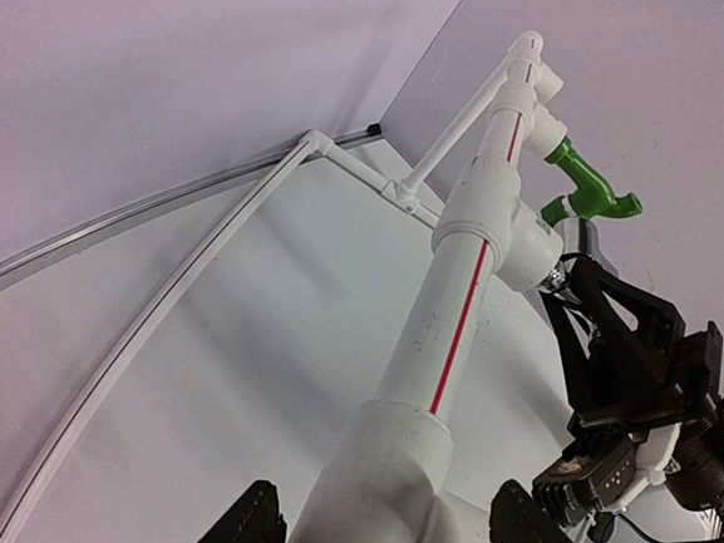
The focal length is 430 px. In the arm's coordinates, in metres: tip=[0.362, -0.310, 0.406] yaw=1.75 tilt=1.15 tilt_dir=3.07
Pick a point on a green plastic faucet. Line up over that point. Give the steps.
Green plastic faucet: at (592, 201)
Spot straight below the gripper: (383, 500)
Offset right in the image ≈ 0.190 m
Offset up in the image ≈ 0.225 m
Image right, in the arm's axes = (cos(yaw), sin(yaw)) = (cos(1.75), sin(1.75)) = (-0.178, 0.984)
Image up, in the arm's axes = (-sin(yaw), cos(yaw)) = (-0.984, -0.178)
Move = offset right × image right + offset up × image up = 0.190 × (-0.178, 0.984) + 0.225 × (-0.984, -0.178) = (-0.255, 0.147) m
New position = tip + move = (0.362, -0.310) + (-0.255, 0.147) = (0.107, -0.163) m
Length of the move = √((-0.255)² + 0.147²) = 0.294 m
Lined up to begin with (within 0.02 m)? 0.294 ≥ 0.02, so no
